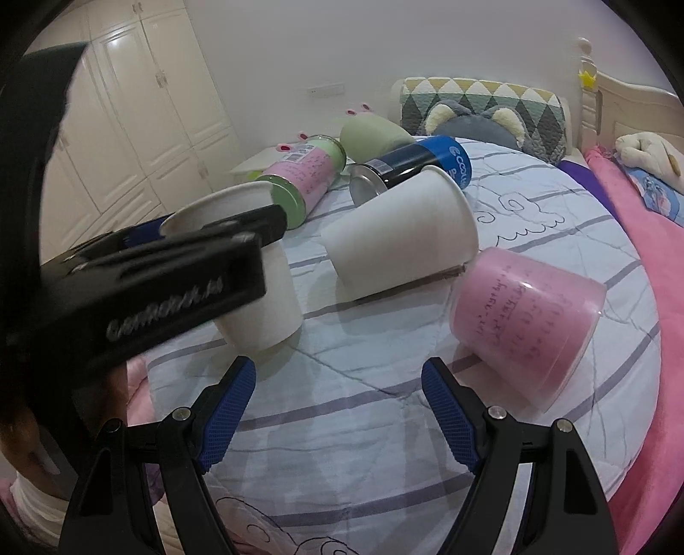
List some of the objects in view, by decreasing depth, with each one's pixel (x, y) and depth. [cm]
gray plush pillow: [479, 128], 63.9 cm
pink and green can: [299, 180], 23.7 cm
black and blue can: [369, 179], 20.0 cm
bed: [338, 448], 11.6 cm
pink plastic cup: [533, 322], 8.4 cm

